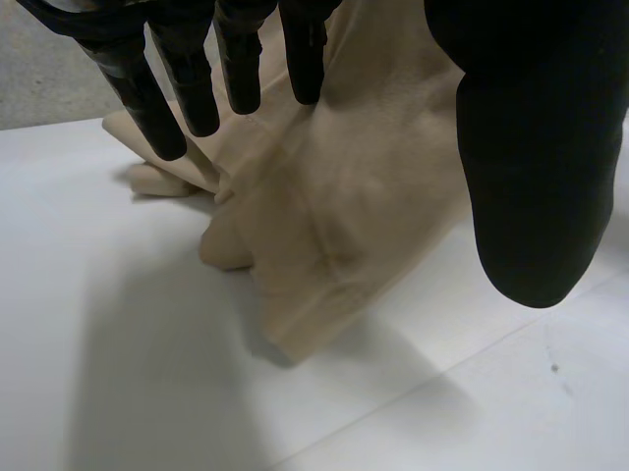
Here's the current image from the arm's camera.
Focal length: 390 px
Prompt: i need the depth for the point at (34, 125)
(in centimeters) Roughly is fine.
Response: Approximately 49 centimeters.

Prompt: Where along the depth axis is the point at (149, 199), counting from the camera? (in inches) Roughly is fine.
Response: It's roughly 15 inches from the lens.

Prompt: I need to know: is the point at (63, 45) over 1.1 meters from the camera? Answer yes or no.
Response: no

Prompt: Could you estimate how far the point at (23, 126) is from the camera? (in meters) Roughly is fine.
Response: Around 0.48 meters.

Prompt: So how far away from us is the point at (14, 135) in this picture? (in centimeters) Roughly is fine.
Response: About 45 centimeters from the camera.

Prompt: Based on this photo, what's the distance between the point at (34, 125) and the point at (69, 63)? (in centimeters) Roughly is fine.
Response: Looks like 9 centimeters.

